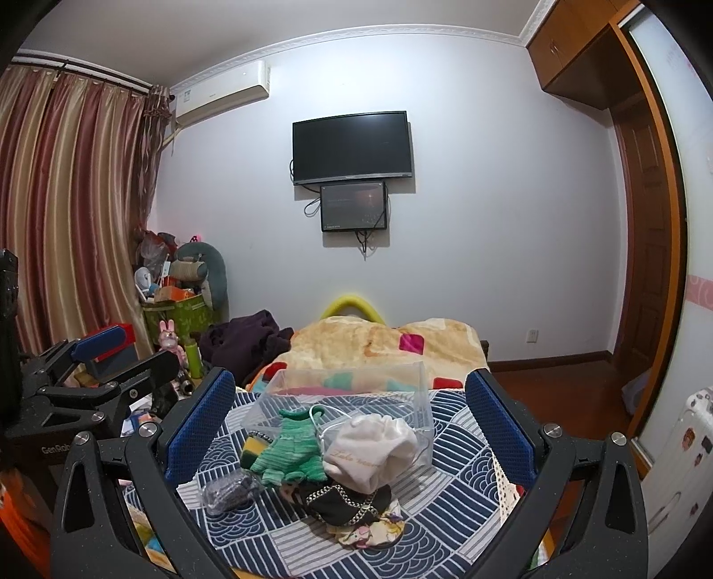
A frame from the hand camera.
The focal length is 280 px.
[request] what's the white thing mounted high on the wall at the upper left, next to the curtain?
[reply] It's a wall-mounted air conditioner.
[request] Which is closer: the spot at [224, 168], the point @ [288, 452]?
[reply] Going with the point @ [288, 452].
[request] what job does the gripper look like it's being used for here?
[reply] probably sorting small fabric items into a clear bin
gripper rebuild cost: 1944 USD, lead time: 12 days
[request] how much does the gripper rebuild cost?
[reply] 1944 USD
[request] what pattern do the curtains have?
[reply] vertical stripes
[request] Now find how far the spot at [234, 323] is from the point @ [288, 452].
[reply] Close to 0.85 m.
